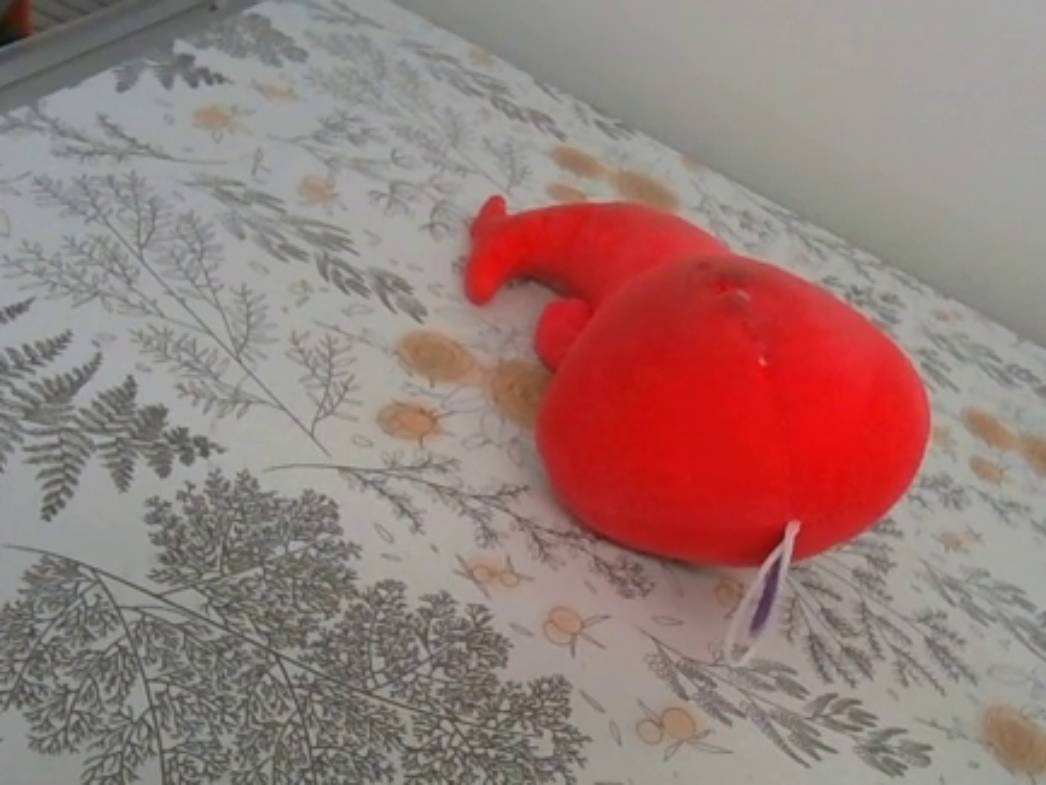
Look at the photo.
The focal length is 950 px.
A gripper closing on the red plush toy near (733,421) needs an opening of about 10.0 cm.
